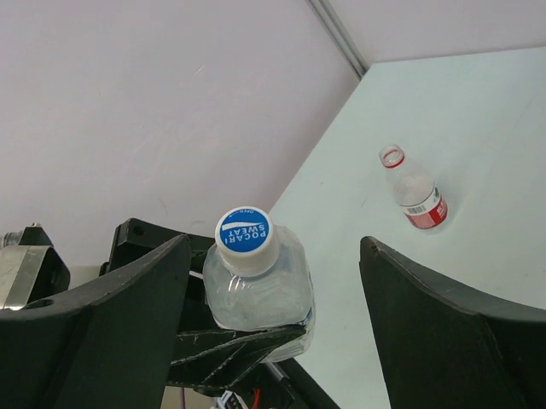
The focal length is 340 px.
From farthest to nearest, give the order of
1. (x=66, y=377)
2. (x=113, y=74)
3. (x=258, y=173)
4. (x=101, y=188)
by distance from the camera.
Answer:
(x=258, y=173) → (x=101, y=188) → (x=113, y=74) → (x=66, y=377)

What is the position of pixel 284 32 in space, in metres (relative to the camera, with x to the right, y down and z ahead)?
(0.019, -0.420, 0.802)

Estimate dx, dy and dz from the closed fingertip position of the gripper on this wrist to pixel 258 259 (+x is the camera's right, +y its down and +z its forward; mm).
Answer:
(-8, 9, 15)

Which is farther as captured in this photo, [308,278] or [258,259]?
[308,278]

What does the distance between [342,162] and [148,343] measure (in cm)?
71.1

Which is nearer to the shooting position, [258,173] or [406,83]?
[406,83]

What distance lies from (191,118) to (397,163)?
47.9 cm

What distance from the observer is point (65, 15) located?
57.4cm

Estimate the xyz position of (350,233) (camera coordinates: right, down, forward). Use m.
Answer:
(0.141, 0.053, 0.642)

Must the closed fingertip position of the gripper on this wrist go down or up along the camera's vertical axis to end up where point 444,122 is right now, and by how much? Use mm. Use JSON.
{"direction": "up", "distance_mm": 179}

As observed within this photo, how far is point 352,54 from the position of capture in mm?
904

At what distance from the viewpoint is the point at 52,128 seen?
0.607m

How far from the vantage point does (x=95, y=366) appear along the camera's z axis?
7.3 cm

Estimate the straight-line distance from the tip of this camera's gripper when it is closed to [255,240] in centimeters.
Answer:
1.4

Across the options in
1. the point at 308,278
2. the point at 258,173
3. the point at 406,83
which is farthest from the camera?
the point at 258,173

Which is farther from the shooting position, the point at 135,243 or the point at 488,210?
the point at 488,210

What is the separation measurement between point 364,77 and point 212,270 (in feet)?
2.773

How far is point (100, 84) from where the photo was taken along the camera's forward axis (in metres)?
0.629

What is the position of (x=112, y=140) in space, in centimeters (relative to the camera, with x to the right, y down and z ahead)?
(-33.2, -13.4, 66.8)

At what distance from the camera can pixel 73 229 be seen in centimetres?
67.3

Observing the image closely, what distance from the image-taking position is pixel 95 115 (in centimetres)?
63.9

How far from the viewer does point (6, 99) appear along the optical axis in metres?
0.562

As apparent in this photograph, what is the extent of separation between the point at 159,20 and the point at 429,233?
642mm

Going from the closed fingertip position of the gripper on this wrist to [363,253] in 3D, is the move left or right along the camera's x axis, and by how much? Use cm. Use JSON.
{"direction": "right", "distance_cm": 3.9}

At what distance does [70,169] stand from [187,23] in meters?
0.377

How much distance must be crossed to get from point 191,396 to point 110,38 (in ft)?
2.379

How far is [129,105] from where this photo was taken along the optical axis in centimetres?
66.6
